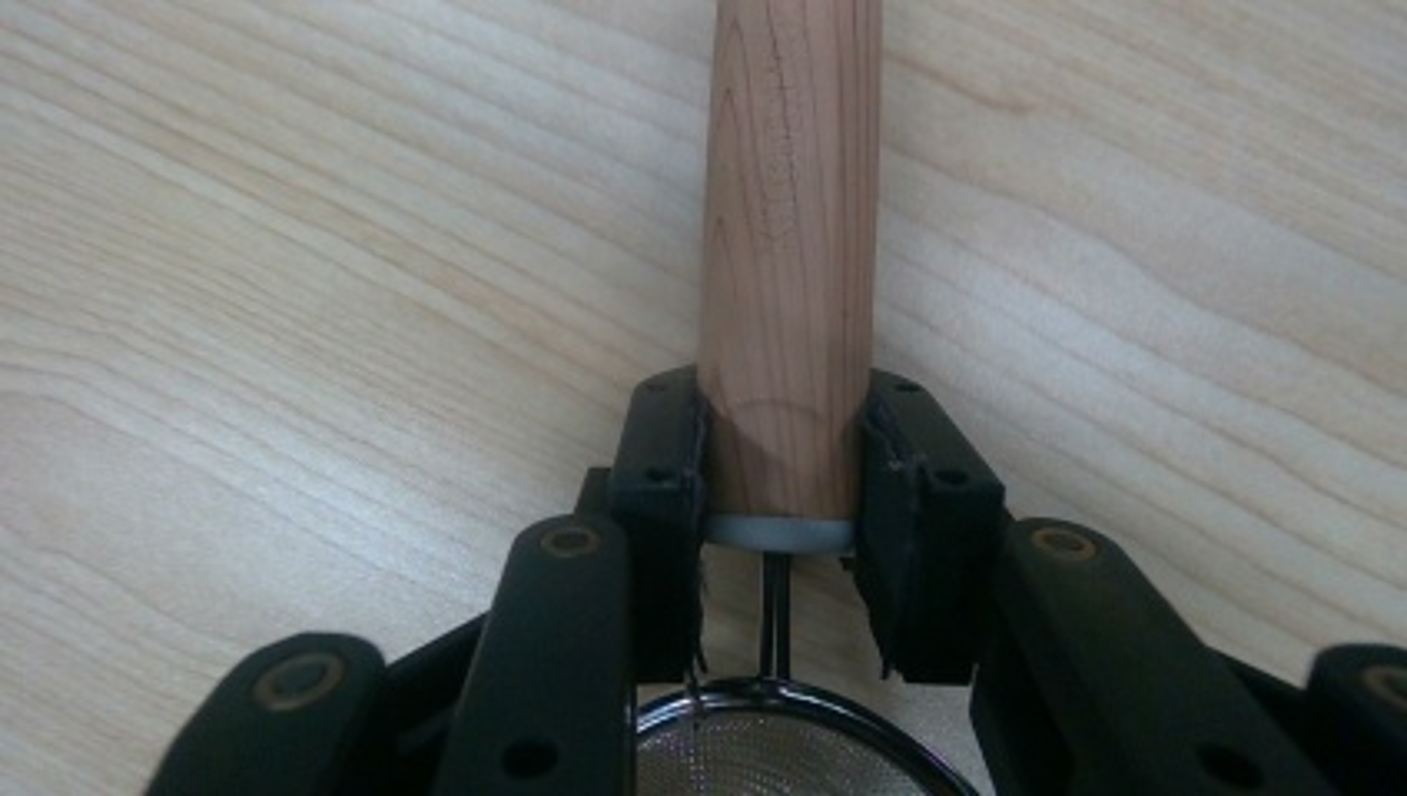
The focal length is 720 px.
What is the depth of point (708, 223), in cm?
9.4
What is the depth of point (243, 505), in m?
0.120
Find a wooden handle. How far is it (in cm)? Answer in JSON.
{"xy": [791, 217], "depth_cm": 8.8}
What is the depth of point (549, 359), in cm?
12.3
